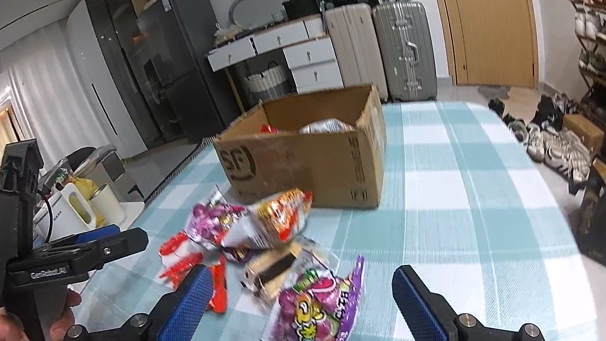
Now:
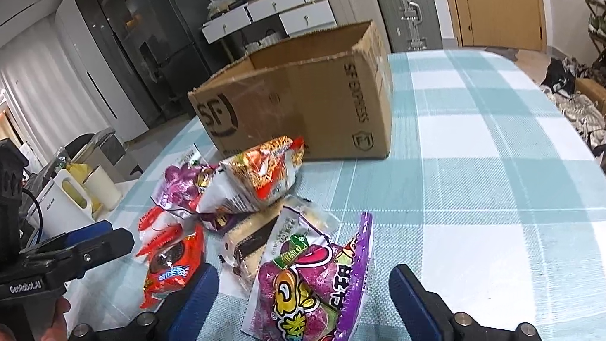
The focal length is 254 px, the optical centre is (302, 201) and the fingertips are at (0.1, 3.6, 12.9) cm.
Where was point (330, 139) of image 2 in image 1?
[332, 191]
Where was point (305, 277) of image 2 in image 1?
[318, 298]
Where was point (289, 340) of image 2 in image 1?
out of view
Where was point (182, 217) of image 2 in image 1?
[207, 248]
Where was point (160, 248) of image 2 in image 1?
[183, 272]
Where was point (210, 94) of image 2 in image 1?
[234, 145]
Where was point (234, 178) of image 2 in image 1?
[257, 222]
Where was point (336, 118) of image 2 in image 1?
[338, 177]
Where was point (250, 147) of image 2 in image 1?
[268, 194]
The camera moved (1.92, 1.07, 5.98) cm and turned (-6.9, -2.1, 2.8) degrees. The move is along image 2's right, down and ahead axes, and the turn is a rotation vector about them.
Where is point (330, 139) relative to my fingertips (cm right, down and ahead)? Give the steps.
In image 1: (332, 191)
Lens distortion: too large to triangulate
Depth ≈ 24.1 cm
Right of the camera = (x − centre x) × depth / focal length = (330 − 302) × 24.1 / 254 = 2.7 cm
Down from the camera = (y − centre y) × depth / focal length = (139 − 201) × 24.1 / 254 = -5.9 cm
From the fingertips = (right, down, depth) − fingertips = (2.7, -5.9, 24.1) − (0.1, 3.6, 12.9) = (2.6, -9.5, 11.2) cm
Would closing now pinch that exact spot? no
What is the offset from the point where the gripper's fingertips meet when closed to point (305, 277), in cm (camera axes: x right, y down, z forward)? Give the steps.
In image 1: (318, 298)
Lens distortion: small
Without the rotation = (318, 298) rotated by (6.9, 2.1, -2.8) degrees = (330, 264)
Parallax in x = 330 − 305 = 25 px
Pixels from centre = 330 − 302 = 28 px
Depth = (focal length × move right − pixels from centre × move ahead) / parallax = (254 × 1.92 − 28 × 5.98) / 25 = (487.68 − 167.44) / 25 = 320.24 / 25 = 12.8 cm
Right of the camera ≈ 0.1 cm
Down from the camera ≈ 4.0 cm
From the fingertips = (right, down, depth) − fingertips = (0.1, 4.0, 12.8) − (0.1, 3.6, 12.9) = (0.0, 0.4, -0.1) cm
Would closing now pinch that exact spot? yes
